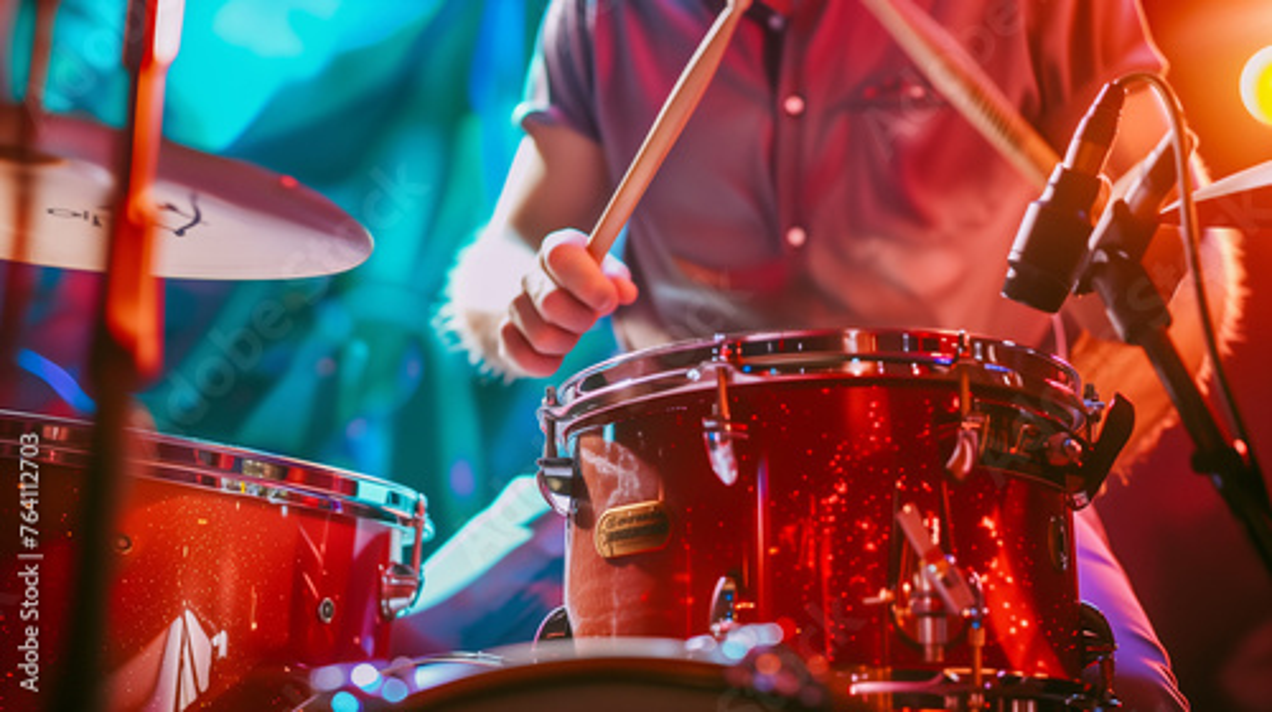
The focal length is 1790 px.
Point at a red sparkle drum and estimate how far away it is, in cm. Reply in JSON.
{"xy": [828, 494], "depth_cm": 110.5}
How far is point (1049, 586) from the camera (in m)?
1.136
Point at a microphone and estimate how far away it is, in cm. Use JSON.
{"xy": [1064, 212], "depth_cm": 102.3}
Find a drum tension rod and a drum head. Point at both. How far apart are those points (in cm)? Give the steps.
Drum tension rod: pixel (965, 420), depth ≈ 109.7 cm
Drum head: pixel (825, 364), depth ≈ 112.4 cm
Difference in the image plane ≈ 9.0 cm
Depth difference = 112.4 − 109.7 = 2.7 cm
Total distance = √(difference in the image plane² + depth difference²) = √(9.0² + 2.7²) = 9.4 cm
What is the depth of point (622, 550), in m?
1.166
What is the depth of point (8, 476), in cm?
117.0
